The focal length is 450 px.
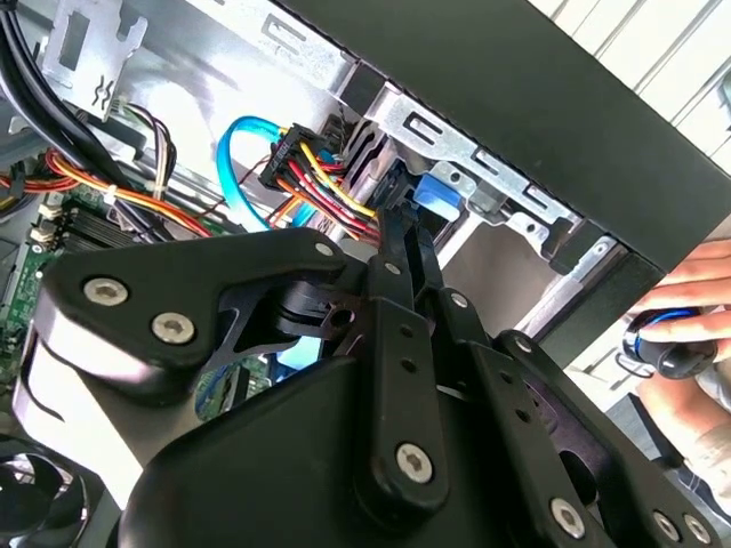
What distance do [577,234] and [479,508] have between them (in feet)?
0.376

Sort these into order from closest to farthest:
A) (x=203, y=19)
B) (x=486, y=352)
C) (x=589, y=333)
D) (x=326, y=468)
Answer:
(x=326, y=468), (x=486, y=352), (x=589, y=333), (x=203, y=19)

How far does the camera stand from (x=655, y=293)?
35.4 centimetres

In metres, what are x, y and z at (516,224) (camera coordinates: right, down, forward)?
(0.055, -0.017, 0.164)

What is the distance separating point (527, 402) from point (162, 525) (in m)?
0.067

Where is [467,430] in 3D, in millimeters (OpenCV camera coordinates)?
(19, 30, 85)

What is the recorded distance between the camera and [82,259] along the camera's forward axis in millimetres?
73

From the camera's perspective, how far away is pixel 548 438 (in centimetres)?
8.1

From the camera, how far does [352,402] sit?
0.078 meters

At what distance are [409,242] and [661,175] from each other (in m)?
0.082

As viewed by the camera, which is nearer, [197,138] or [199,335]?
[199,335]

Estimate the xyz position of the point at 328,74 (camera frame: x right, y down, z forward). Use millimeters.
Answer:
(-10, -55, 127)

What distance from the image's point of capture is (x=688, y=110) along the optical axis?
12.06 inches

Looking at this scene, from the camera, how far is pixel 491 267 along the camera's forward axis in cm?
25.1

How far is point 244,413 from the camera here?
6.8cm

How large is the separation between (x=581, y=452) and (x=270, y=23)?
129 millimetres

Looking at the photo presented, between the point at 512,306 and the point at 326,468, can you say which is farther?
the point at 512,306

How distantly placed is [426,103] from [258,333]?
79 millimetres

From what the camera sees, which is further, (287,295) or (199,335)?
(287,295)

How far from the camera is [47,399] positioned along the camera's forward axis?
75 mm

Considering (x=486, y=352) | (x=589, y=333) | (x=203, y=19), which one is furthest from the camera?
(x=203, y=19)

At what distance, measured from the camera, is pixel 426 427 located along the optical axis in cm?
7.2

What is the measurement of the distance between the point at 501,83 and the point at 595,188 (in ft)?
0.154
